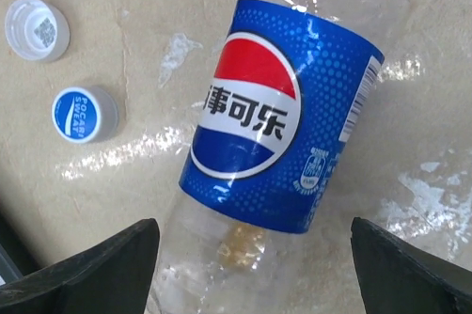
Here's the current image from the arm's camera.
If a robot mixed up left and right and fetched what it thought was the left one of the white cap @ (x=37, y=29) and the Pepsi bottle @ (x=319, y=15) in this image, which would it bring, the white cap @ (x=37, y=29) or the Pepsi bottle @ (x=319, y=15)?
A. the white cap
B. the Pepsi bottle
B
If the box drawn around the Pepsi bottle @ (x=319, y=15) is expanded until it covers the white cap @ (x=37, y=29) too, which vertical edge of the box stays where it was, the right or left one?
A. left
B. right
B
